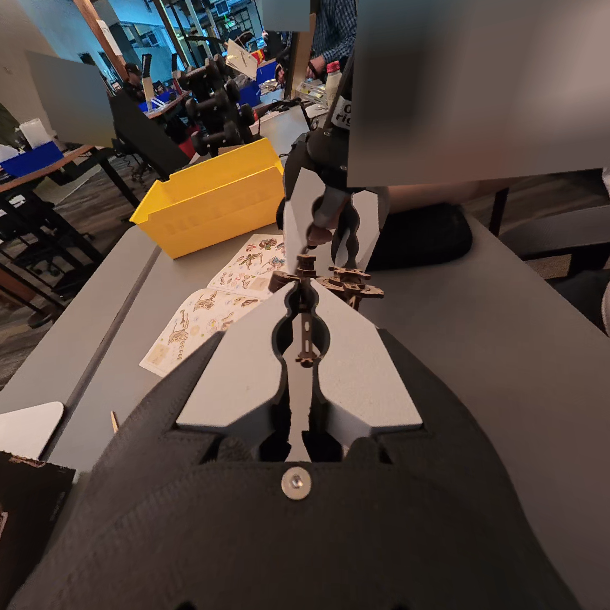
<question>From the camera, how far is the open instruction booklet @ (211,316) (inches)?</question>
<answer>about 14.2 in</answer>
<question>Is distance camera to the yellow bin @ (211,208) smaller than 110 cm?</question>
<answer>yes</answer>
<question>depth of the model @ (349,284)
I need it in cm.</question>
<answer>about 16.3 cm</answer>
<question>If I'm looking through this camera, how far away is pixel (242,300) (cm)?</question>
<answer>about 36.8 cm</answer>
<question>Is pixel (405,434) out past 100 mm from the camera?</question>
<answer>no</answer>
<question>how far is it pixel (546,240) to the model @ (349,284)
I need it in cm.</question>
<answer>about 48.5 cm</answer>
